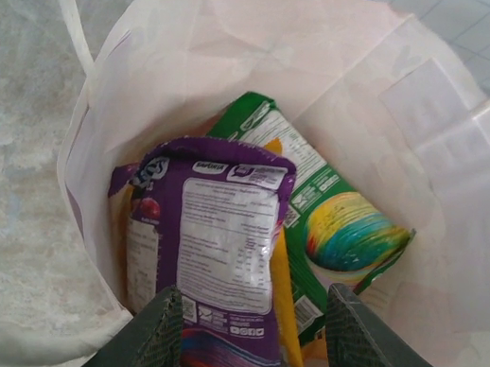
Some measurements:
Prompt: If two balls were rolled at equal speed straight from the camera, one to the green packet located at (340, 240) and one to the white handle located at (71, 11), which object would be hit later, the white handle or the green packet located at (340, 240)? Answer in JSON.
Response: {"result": "the white handle"}

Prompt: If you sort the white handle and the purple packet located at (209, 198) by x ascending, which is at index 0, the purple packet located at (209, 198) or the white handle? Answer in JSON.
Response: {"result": "the white handle"}

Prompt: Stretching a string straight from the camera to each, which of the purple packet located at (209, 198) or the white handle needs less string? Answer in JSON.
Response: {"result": "the purple packet"}

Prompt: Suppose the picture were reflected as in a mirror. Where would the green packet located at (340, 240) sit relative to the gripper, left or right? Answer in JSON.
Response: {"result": "left"}

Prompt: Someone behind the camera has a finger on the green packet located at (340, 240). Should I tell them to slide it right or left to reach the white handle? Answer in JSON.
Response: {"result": "left"}

